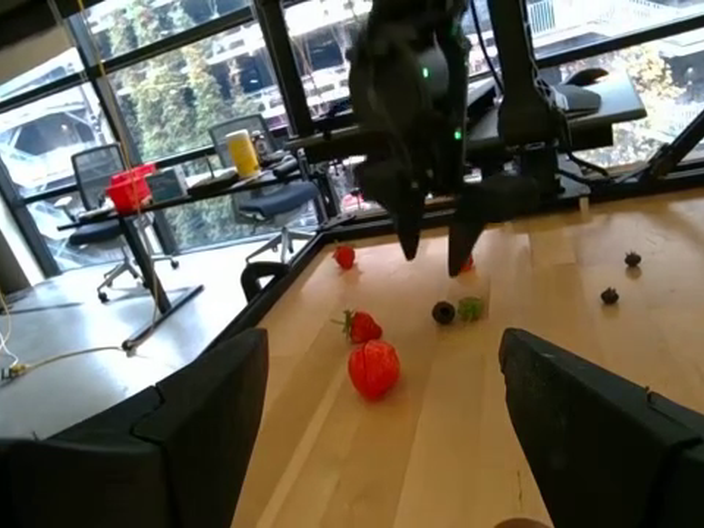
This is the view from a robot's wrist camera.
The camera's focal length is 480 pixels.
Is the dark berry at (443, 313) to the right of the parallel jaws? Yes.
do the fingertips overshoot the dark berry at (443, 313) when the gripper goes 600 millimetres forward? Yes.
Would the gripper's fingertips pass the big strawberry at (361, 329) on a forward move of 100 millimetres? No.
